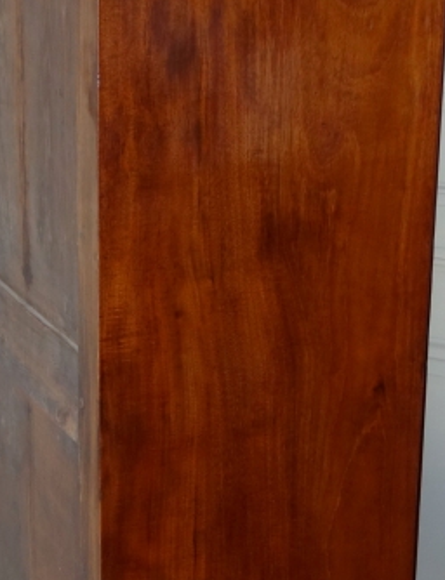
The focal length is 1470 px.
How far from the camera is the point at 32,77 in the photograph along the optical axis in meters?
1.74

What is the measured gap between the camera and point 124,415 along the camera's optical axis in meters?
1.60

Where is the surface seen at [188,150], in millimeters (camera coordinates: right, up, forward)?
(-36, 146, 1559)

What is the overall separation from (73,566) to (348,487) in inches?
13.5

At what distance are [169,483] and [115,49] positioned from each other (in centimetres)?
48

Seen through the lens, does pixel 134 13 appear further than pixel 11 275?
No

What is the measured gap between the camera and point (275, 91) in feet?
5.19

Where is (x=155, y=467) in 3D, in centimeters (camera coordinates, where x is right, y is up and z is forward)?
(-7, -20, 163)

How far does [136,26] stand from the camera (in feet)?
4.95

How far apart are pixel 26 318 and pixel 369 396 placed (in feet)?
1.45

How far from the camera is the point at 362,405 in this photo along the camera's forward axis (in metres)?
1.72

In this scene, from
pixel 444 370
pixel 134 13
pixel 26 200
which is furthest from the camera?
pixel 444 370

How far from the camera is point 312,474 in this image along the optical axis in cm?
171

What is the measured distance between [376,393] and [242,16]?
0.46 m

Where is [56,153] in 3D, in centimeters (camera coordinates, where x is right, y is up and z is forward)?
(-19, 15, 168)

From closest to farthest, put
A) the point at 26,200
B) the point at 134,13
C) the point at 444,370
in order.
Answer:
the point at 134,13 → the point at 26,200 → the point at 444,370

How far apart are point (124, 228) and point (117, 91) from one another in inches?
5.6

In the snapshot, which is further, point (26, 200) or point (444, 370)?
point (444, 370)

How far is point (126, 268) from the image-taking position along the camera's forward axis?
156 centimetres

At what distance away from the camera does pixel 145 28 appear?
1.51m

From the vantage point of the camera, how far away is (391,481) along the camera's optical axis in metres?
1.75

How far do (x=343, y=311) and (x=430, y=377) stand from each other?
88 cm
